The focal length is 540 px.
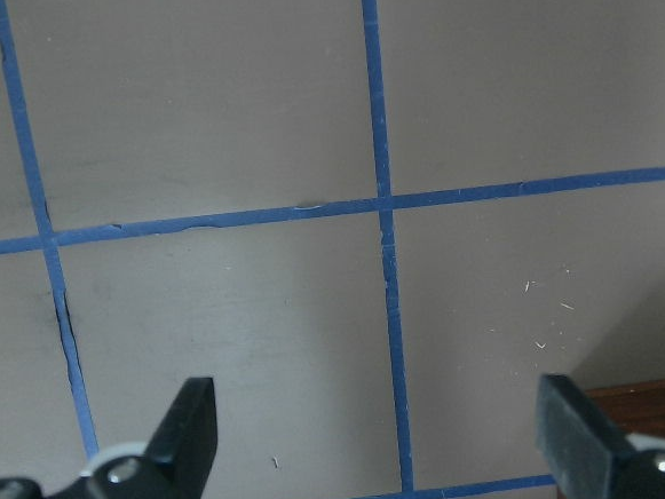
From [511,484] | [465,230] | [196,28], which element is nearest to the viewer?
[196,28]

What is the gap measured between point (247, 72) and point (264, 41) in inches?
0.91

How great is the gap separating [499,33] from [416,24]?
57 mm

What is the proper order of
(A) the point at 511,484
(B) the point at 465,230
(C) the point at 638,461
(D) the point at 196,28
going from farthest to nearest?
(A) the point at 511,484 → (B) the point at 465,230 → (D) the point at 196,28 → (C) the point at 638,461

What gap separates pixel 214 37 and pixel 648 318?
37.6 cm

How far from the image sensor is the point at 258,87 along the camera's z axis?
362 mm

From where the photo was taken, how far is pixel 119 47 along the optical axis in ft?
1.162

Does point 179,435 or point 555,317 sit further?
point 555,317

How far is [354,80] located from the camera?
1.192 ft

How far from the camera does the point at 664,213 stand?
0.388 meters

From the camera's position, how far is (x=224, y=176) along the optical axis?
37.3 cm

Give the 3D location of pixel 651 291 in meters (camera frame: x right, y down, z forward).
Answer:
(0.241, 0.031, 0.400)

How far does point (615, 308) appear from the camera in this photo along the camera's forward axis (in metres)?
0.402

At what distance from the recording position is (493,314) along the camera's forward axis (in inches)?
15.73

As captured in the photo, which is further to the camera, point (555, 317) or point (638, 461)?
point (555, 317)

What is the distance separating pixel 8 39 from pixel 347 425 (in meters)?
0.359

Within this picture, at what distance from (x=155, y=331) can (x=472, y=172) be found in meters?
0.256

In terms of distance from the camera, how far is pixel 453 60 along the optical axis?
36.3cm

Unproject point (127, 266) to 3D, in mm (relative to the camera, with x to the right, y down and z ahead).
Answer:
(-146, 12, 383)

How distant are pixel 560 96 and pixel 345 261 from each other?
18.9cm

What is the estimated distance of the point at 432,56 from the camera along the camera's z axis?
0.362 meters

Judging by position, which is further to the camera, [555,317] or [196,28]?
[555,317]

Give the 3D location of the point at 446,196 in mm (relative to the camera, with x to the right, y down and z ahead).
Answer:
(82, -38, 381)
